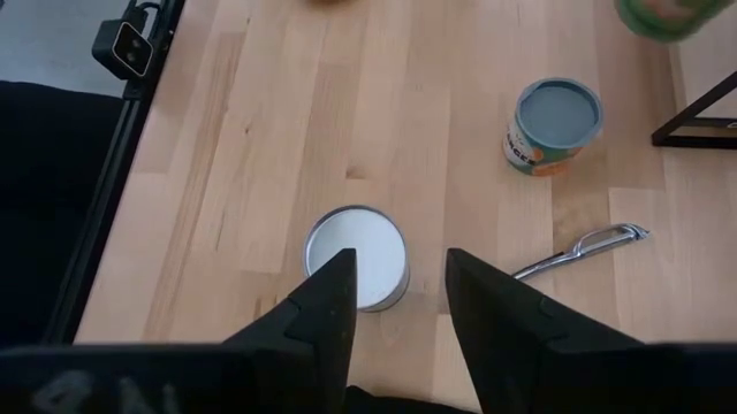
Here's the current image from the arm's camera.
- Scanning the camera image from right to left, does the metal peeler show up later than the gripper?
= no
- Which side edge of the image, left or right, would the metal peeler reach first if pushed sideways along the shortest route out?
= right
